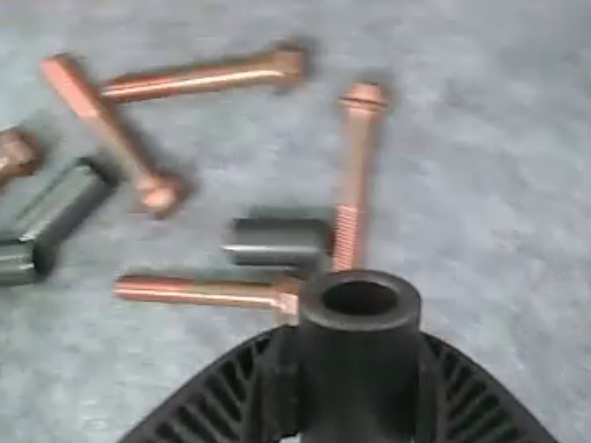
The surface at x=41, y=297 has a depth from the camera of 30.2 centimeters.
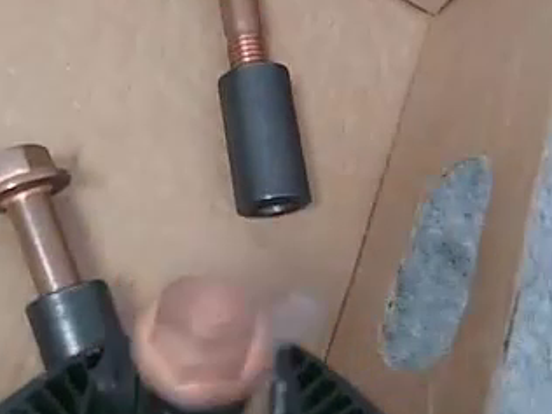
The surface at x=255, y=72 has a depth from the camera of 18.9 centimeters.
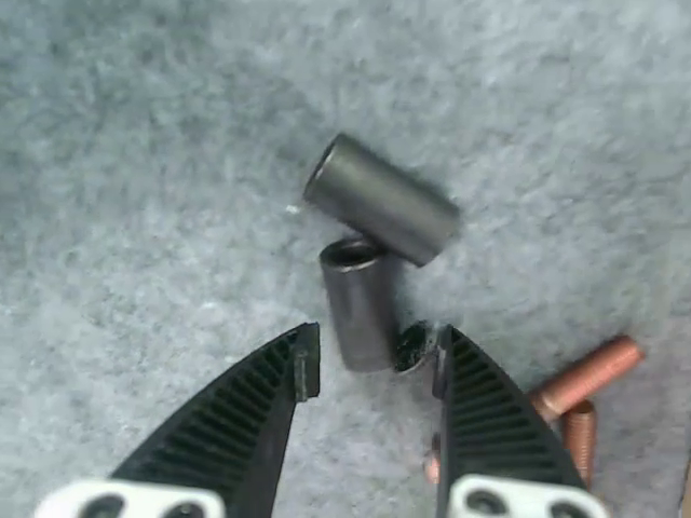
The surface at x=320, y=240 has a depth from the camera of 13.1 centimeters.
